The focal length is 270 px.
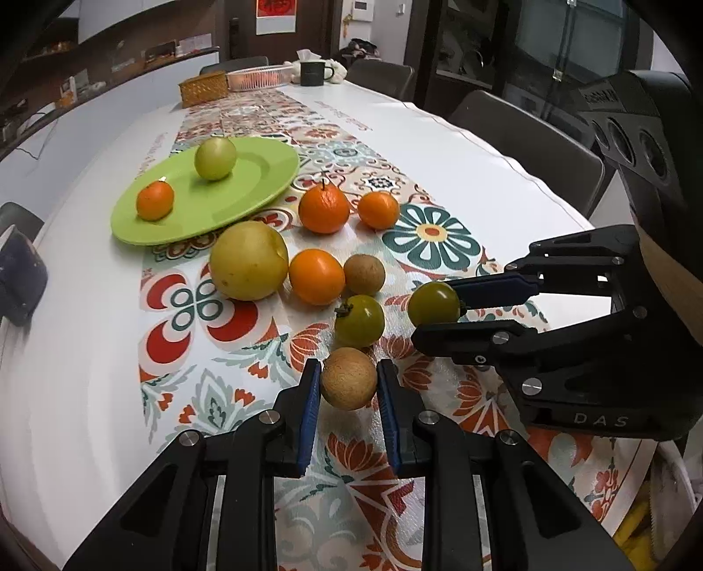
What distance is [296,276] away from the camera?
15.6 cm

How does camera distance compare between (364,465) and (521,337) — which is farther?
(364,465)

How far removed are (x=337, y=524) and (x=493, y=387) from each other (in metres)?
0.120

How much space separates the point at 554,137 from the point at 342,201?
0.506 meters

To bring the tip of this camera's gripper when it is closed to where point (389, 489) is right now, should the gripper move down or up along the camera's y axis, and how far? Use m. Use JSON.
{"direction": "down", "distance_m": 0.060}

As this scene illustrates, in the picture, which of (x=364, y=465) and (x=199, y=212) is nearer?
(x=364, y=465)

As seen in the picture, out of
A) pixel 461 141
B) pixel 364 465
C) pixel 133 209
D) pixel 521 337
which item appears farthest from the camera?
pixel 461 141

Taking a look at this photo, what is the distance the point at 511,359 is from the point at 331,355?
0.075 metres

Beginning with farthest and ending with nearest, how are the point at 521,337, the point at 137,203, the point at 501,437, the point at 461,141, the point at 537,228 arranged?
the point at 461,141, the point at 537,228, the point at 137,203, the point at 521,337, the point at 501,437

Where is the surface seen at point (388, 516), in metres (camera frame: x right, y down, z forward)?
(0.020, 0.107, 0.100)

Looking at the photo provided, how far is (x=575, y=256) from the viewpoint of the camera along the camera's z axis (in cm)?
10.0

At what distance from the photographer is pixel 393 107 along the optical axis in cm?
54.6

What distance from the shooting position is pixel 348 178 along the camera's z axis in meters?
0.277

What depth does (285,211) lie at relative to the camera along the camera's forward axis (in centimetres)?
23.1

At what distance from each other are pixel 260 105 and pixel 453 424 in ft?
2.338

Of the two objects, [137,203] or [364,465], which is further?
[137,203]

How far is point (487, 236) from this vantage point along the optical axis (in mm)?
237

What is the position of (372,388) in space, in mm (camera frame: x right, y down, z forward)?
(10, 38, 111)

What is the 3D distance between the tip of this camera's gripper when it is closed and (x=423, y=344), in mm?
40

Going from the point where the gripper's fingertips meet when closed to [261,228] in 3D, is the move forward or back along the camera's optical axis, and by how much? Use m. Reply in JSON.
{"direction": "forward", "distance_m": 0.021}

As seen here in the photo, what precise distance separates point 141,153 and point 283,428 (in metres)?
0.583

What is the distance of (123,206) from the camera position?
20.8 cm

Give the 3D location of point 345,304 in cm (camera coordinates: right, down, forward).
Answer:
(-0.1, 0.3, 14.7)

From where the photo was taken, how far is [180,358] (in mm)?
141

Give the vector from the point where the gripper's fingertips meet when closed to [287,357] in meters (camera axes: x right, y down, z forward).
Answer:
(-0.035, -0.001, 0.020)

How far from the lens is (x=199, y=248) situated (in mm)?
198

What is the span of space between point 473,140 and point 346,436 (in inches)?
22.32
